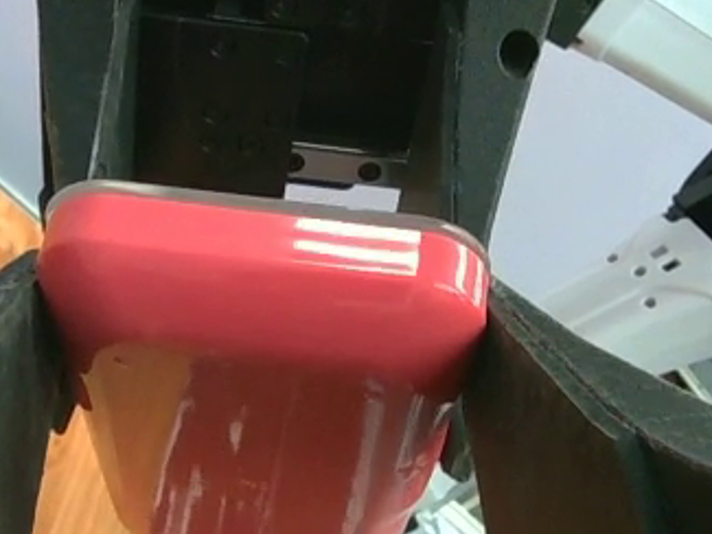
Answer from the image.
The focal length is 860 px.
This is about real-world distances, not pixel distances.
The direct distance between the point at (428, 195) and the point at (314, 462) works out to 6.5 centimetres.
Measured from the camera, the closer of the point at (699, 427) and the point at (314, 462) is the point at (699, 427).
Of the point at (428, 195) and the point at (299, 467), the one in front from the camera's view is the point at (299, 467).
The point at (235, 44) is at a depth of 18.5 centimetres.
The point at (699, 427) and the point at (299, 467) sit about 7.0 centimetres from each other.
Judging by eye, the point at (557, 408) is 9.6 centimetres from the camera.
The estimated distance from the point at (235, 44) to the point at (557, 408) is 12.0 centimetres.
